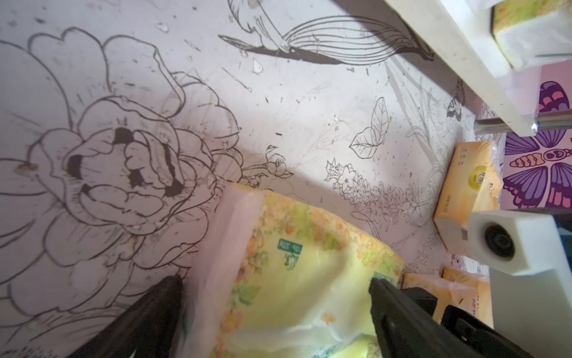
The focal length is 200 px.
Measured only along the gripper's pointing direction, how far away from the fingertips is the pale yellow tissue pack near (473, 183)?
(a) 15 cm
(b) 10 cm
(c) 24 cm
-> a
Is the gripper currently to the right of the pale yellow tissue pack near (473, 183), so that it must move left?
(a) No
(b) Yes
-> a
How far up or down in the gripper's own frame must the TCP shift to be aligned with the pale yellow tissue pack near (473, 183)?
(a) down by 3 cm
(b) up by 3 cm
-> a
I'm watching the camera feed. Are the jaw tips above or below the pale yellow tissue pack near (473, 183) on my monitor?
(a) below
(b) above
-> a
